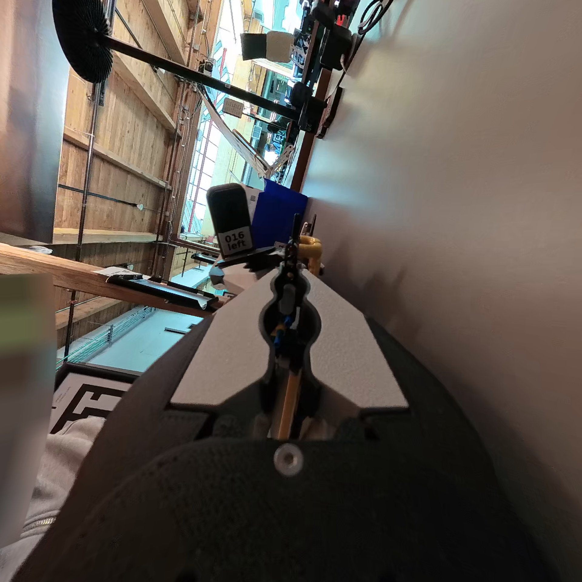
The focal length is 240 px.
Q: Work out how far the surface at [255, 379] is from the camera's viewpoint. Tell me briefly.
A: The estimated depth of the surface at [255, 379] from the camera is 0.07 m.
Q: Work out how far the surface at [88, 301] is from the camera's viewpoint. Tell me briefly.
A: The estimated depth of the surface at [88, 301] from the camera is 4.24 m.
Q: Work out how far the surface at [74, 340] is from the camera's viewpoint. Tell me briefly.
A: The estimated depth of the surface at [74, 340] from the camera is 3.92 m.
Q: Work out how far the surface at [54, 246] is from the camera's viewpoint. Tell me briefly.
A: The estimated depth of the surface at [54, 246] from the camera is 3.24 m.
